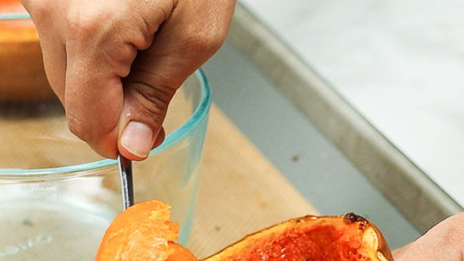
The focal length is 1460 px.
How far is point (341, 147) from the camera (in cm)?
84.4
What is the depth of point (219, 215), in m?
0.817
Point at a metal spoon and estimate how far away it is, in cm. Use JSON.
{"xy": [125, 181], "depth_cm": 66.0}
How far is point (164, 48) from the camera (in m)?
0.623
